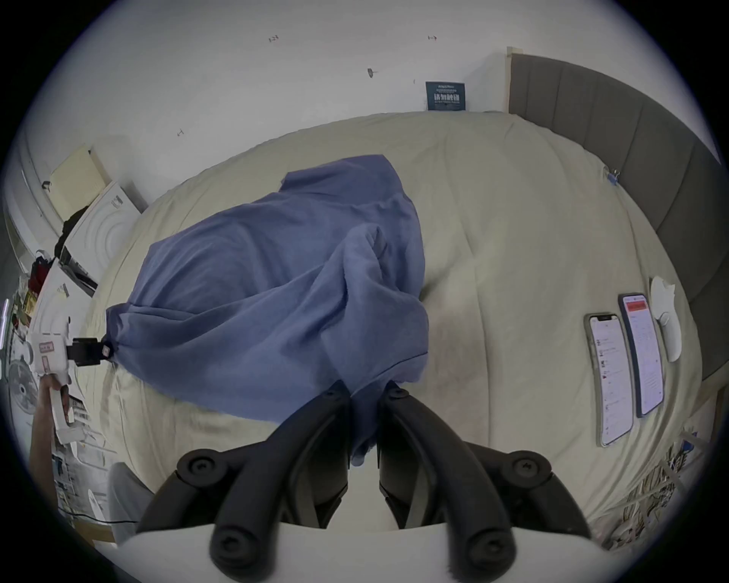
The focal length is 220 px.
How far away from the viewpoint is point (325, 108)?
2.265 ft

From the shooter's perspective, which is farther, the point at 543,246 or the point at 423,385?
the point at 543,246

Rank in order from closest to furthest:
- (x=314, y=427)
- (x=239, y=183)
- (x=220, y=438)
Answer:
(x=314, y=427), (x=220, y=438), (x=239, y=183)

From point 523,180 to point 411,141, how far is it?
0.25 meters

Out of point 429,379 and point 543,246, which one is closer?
point 429,379

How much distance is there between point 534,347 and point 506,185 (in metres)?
0.25

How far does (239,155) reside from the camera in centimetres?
70.0

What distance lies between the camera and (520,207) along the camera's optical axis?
236 millimetres

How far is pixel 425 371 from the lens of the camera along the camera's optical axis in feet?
0.54

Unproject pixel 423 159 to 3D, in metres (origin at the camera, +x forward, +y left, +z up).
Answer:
(0.333, -0.107, 0.239)

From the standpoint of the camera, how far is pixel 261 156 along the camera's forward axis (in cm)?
56.4

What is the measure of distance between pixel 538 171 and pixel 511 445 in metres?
0.43

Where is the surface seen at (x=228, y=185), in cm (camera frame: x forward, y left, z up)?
(47.1, 37.9, 29.7)

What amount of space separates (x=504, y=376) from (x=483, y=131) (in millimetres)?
570

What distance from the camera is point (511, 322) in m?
0.17

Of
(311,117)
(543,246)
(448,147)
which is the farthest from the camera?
(311,117)

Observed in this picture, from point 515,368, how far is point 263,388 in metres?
0.22

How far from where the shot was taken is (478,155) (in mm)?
320

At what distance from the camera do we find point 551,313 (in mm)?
163

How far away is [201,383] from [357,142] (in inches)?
21.66

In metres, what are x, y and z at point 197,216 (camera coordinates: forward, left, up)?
(0.408, 0.416, 0.186)

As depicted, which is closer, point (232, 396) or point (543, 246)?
point (232, 396)

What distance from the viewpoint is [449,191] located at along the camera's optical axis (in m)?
0.27
